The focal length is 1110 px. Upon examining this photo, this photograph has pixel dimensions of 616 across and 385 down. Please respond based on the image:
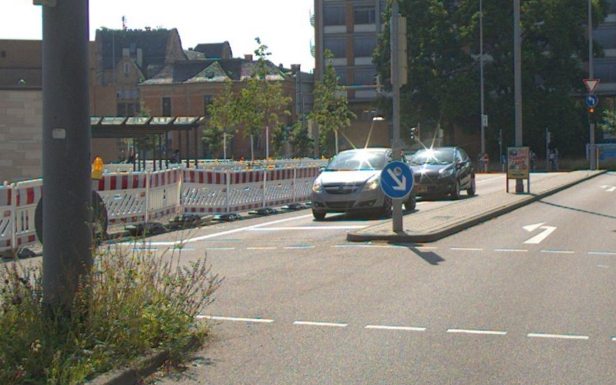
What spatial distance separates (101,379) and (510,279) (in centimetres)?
693

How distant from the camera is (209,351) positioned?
846cm

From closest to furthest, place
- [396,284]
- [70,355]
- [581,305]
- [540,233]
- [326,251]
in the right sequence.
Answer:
[70,355] < [581,305] < [396,284] < [326,251] < [540,233]

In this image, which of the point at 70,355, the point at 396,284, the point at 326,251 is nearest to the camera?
the point at 70,355

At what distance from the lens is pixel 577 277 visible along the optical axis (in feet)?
42.6

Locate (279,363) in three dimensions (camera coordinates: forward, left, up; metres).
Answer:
(7.96, 0.20, -1.15)

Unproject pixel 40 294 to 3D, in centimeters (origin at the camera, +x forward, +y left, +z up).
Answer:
(733, 171, -62)

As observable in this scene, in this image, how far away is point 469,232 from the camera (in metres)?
19.1

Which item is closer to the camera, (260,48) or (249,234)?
(249,234)

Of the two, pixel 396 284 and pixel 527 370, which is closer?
pixel 527 370

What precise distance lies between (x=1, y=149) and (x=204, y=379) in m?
19.4

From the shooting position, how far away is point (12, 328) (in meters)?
6.86

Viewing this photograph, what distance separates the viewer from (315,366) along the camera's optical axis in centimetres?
777

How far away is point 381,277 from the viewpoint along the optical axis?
13.2m

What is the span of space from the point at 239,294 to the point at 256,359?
3436mm

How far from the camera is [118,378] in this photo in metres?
6.93

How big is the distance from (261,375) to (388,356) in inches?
44.8

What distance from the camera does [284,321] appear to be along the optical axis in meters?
9.98

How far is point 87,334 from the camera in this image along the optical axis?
758 cm

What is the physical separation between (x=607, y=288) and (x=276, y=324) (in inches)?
161

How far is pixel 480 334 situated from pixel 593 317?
153 centimetres

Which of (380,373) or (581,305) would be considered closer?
(380,373)

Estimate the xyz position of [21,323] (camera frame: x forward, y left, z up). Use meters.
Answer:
(6.73, 1.67, -0.73)
